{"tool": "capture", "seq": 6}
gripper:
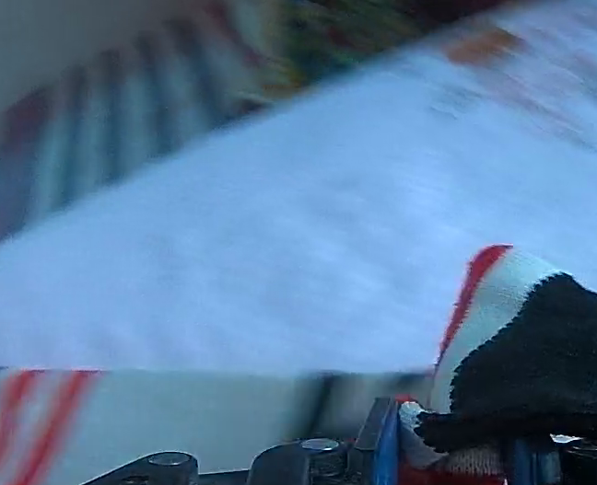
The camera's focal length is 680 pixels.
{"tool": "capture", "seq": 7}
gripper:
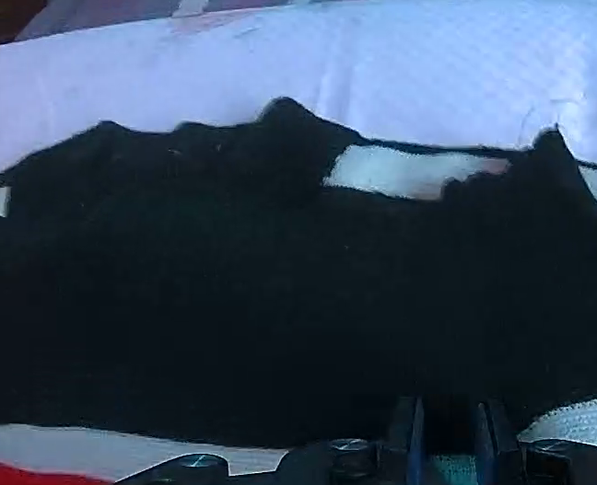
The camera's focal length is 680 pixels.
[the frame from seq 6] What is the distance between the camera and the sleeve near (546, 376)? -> The sleeve near (546, 376) appears at a camera distance of 4.1 inches.
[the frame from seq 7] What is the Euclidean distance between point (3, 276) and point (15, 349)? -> A string stretched from point (3, 276) to point (15, 349) would measure 1.9 inches.
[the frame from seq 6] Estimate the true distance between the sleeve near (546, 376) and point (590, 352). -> The distance separating the sleeve near (546, 376) and point (590, 352) is roughly 0.4 inches.
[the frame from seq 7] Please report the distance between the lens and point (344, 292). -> The scene depth at point (344, 292) is 7.5 inches.
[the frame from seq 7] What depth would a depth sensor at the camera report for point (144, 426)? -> Point (144, 426) appears at a camera distance of 6.6 inches.
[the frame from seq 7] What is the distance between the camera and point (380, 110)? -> From where the picture was taken, point (380, 110) is about 10.9 inches away.
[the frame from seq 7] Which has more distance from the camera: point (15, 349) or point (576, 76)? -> Given point (576, 76) and point (15, 349), the farther one from the lens is point (576, 76).
